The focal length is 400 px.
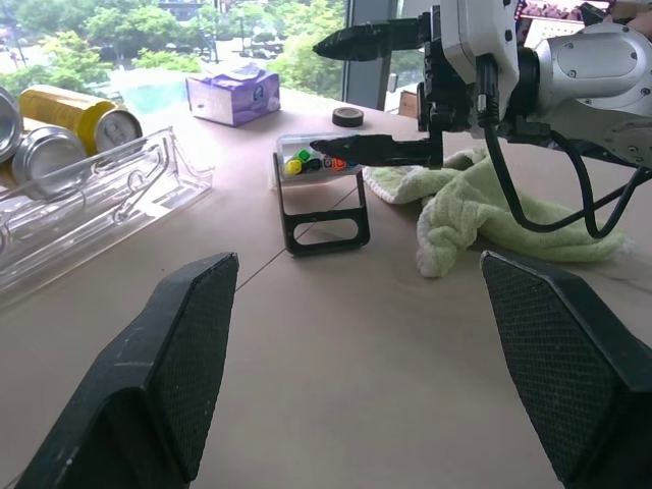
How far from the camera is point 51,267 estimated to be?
0.32 meters

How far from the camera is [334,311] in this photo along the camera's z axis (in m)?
0.30

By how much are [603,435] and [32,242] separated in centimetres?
35.9

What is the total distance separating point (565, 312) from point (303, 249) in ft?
0.93

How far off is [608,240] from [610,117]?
0.17 meters

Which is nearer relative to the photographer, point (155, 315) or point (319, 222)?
point (155, 315)

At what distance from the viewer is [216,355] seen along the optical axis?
81 millimetres

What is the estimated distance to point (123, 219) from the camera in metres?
0.37

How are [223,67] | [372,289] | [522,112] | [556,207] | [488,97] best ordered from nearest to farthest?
[488,97] < [522,112] < [372,289] < [556,207] < [223,67]

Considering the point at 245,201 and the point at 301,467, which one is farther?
the point at 245,201

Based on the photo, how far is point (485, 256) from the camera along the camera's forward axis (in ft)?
0.35

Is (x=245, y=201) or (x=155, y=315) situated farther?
(x=245, y=201)

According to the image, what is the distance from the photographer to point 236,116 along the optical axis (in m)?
0.58

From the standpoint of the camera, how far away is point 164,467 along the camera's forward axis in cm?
6.4

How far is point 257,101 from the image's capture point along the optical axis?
1.963 ft

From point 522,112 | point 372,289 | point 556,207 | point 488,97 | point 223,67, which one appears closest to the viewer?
point 488,97

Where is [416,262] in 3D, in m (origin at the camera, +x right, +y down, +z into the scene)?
(0.080, 0.014, 0.355)

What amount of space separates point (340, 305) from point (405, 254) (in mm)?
91

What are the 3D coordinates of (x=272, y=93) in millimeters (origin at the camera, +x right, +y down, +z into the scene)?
(-81, -236, 622)

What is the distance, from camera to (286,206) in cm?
41.8

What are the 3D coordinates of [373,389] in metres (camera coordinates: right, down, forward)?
(0.029, 0.087, 0.246)

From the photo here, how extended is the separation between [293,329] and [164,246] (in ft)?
0.51

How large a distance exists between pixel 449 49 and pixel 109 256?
30.5 centimetres
